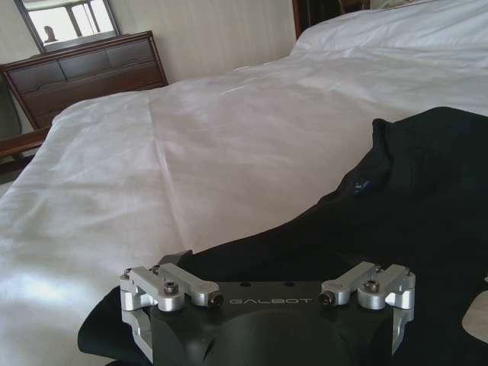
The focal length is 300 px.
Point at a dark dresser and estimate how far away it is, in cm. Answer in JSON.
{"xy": [48, 81], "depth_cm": 232.1}
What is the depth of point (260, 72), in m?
1.061
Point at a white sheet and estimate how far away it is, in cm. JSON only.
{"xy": [139, 177], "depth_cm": 42.7}
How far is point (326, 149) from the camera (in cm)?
39.7
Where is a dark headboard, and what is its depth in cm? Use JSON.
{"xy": [309, 11], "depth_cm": 317.6}
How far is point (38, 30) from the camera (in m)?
2.515
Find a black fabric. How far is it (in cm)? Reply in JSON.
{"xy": [409, 207], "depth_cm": 27.2}
